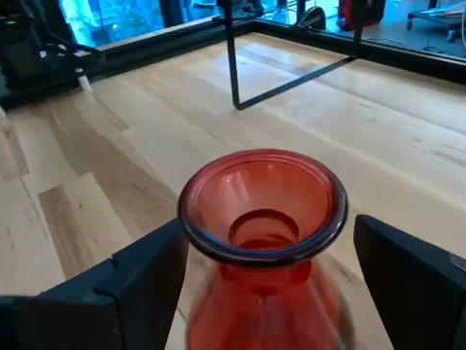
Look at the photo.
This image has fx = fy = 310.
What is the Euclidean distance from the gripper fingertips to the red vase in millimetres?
15 millimetres from the fingertips.

